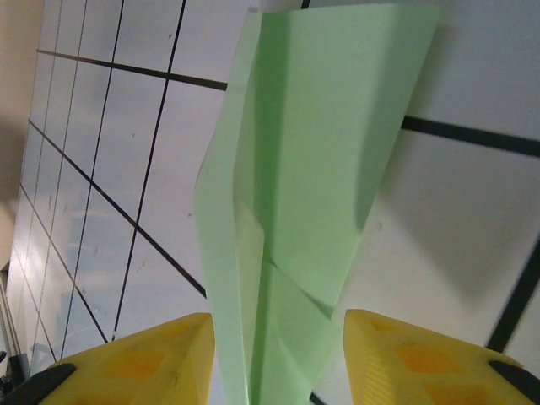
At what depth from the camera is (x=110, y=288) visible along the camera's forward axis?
0.829 ft

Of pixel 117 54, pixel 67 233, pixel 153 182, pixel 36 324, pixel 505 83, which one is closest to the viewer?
pixel 505 83

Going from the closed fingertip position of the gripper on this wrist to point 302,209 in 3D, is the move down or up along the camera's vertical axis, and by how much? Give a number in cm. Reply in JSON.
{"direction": "up", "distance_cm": 3.3}

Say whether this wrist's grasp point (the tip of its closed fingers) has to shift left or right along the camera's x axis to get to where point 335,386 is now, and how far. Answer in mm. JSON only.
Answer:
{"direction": "right", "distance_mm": 21}

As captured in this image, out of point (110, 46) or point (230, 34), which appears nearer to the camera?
point (230, 34)

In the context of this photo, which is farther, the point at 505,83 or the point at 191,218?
the point at 191,218

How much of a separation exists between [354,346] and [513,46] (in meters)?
0.085

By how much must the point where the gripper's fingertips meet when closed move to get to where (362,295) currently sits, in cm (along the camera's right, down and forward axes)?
(2.8, -0.5, 1.6)

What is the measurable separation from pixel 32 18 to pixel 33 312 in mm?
435

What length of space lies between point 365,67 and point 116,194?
0.209 m

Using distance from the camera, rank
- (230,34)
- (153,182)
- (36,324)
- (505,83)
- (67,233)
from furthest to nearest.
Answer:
1. (36,324)
2. (67,233)
3. (153,182)
4. (230,34)
5. (505,83)

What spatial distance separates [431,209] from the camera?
9.5 cm

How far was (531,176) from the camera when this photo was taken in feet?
0.260

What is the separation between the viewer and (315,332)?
121mm

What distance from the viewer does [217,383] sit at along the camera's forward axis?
15.9cm

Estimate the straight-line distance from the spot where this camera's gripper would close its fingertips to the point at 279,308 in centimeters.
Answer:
4.1

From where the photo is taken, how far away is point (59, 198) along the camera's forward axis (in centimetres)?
36.0

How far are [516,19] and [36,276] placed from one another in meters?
0.507

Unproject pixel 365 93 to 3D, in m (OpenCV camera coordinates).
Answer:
(0.032, -0.038, 0.111)

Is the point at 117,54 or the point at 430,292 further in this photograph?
the point at 117,54

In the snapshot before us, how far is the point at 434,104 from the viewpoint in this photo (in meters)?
0.095

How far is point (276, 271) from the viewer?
0.135 metres

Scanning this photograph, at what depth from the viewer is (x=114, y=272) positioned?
249mm

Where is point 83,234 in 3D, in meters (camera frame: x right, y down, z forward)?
(-0.169, 0.026, 0.301)

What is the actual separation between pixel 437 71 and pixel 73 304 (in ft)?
1.127

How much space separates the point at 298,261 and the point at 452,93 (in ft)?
0.246

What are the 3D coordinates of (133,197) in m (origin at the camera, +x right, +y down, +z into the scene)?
(-0.095, -0.006, 0.231)
